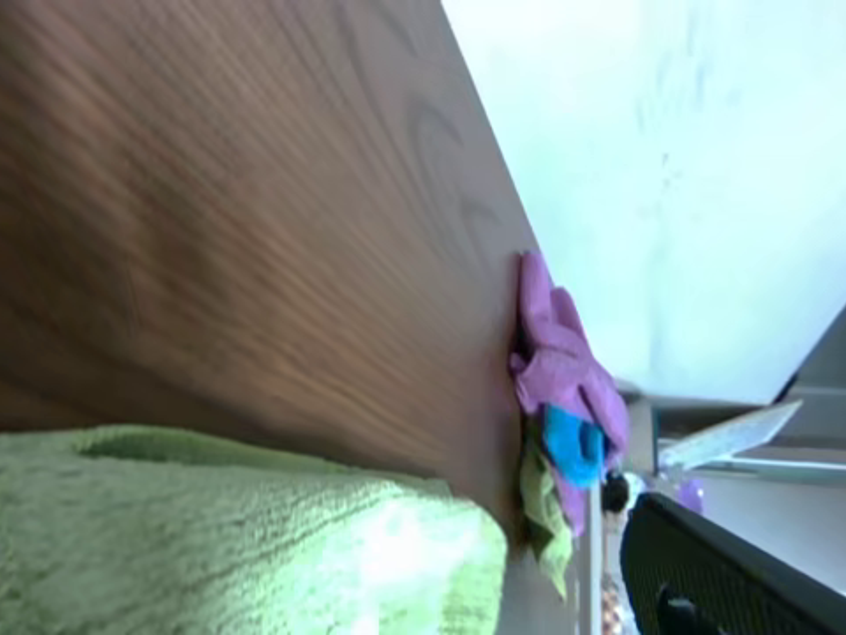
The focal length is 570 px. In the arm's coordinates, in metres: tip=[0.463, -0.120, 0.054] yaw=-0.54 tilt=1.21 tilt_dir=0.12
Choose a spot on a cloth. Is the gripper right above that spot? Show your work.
Cloth: at (564, 380)
Going straight down, the gripper lands at: (85, 492)
Gap right in the image ≈ 0.422 m
Gap up in the image ≈ 0.042 m
Image right, in the arm's axes = (cos(yaw), sin(yaw)) = (cos(-0.54), sin(-0.54)) = (0.858, -0.514)
Image up, in the arm's axes = (-sin(yaw), cos(yaw)) = (0.514, 0.858)
Move = gap right × image right + gap up × image up = 0.422 × (0.858, -0.514) + 0.042 × (0.514, 0.858) = (0.384, -0.181) m
New position = tip + move = (0.463, -0.120) + (0.384, -0.181) = (0.847, -0.301) m
Length of the move = √(0.384² + (-0.181)²) = 0.425 m
Lined up (within 0.02 m)? 0.425 ≥ 0.02, so no
